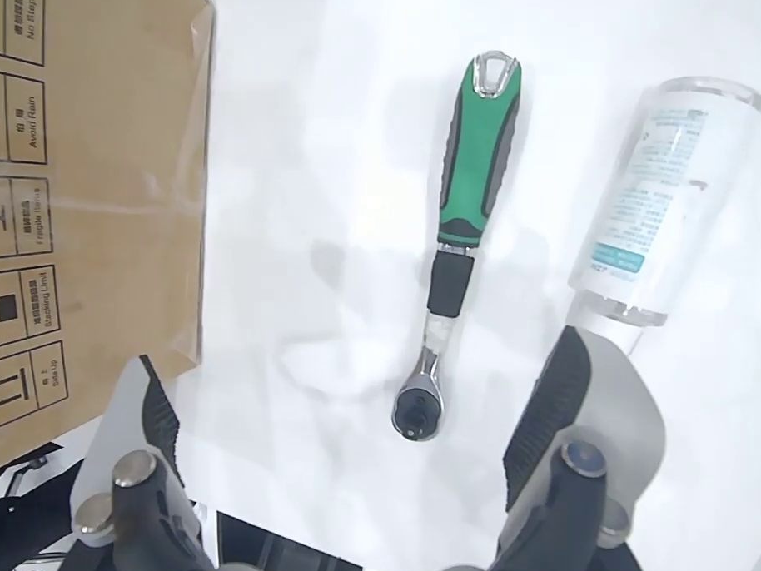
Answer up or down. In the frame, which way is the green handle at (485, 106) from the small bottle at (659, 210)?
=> Up
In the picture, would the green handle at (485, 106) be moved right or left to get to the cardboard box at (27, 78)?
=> Left
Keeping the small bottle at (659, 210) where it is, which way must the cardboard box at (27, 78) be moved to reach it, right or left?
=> Right
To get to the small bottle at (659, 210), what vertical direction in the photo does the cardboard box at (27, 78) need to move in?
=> Down
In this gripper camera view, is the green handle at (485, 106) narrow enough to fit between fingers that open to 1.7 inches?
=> Yes
